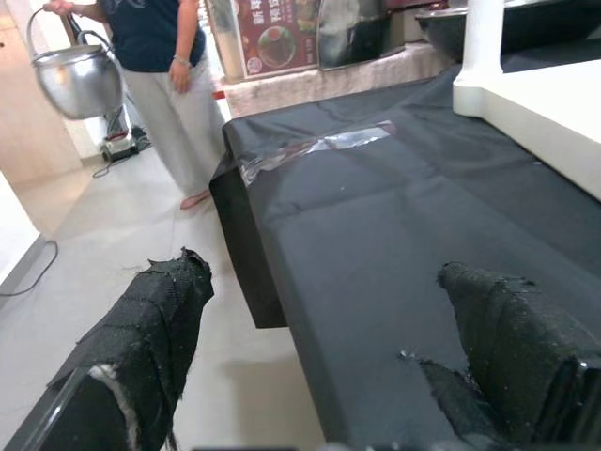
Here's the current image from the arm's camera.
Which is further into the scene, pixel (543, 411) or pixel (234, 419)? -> Pixel (234, 419).
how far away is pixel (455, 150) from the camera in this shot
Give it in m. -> 0.348 m.
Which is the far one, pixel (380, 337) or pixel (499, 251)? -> Pixel (499, 251).
